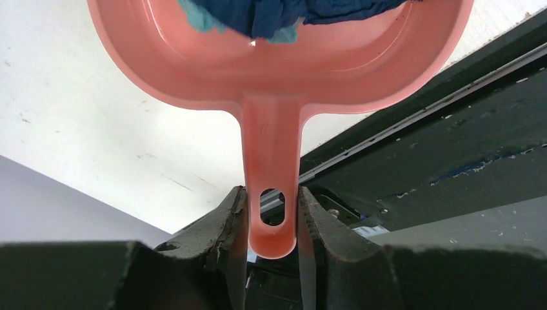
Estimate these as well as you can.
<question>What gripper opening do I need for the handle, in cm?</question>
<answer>2.4 centimetres</answer>
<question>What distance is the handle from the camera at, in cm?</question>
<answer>11.7 centimetres</answer>
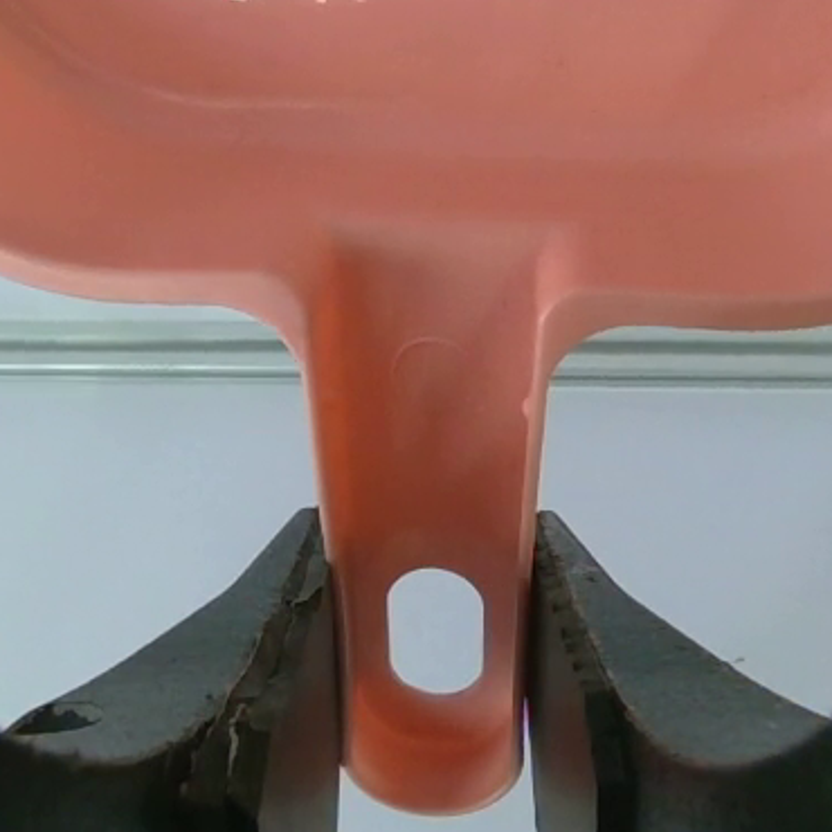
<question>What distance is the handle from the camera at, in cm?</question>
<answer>11.3 centimetres</answer>
